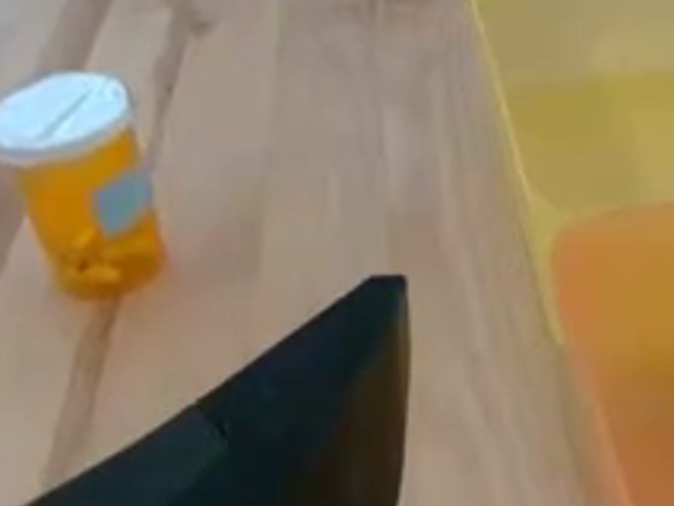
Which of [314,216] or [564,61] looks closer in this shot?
[314,216]

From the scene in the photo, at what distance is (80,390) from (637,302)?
175 mm

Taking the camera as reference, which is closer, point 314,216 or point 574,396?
point 574,396

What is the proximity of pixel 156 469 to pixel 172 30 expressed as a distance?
0.477 m

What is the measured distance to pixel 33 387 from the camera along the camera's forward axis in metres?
0.344

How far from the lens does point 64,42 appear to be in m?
0.531

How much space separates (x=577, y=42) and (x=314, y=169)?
0.123 m

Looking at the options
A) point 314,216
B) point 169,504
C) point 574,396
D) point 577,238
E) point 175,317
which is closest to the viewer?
point 169,504

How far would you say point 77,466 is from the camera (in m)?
0.316

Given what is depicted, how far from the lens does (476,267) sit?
1.148 feet

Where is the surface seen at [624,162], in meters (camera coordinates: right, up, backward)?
(0.110, 0.034, -0.379)

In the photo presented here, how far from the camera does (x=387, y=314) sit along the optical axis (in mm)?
95

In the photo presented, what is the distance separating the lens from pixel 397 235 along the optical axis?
14.60 inches

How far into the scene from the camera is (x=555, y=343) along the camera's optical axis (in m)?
0.315

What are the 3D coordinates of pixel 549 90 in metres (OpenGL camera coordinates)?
(0.091, 0.069, -0.425)

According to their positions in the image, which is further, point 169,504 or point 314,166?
point 314,166

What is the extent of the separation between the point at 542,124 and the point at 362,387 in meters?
0.338

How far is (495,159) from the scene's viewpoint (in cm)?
39.6

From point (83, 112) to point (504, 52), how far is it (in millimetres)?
174

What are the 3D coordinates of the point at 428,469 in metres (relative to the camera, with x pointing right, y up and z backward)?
(0.027, -0.060, -0.292)

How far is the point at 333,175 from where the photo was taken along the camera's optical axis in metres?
0.404

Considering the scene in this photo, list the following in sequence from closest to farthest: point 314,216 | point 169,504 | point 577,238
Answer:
point 169,504 → point 577,238 → point 314,216

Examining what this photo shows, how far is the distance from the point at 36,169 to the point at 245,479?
0.284m
